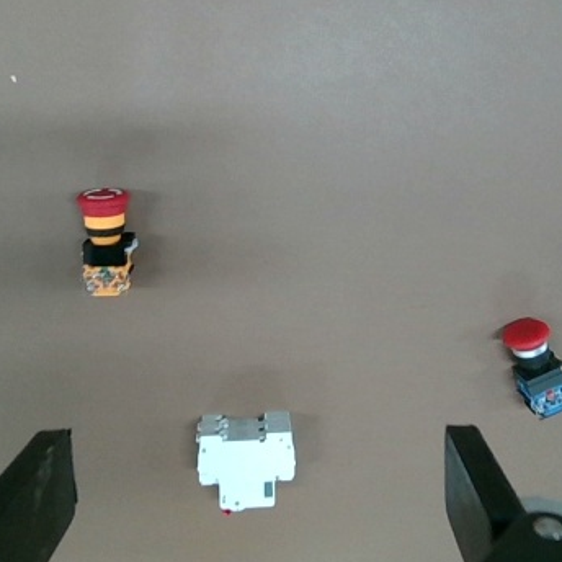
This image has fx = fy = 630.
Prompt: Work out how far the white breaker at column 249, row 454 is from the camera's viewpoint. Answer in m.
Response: 0.503 m

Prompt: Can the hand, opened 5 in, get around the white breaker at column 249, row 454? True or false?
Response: true

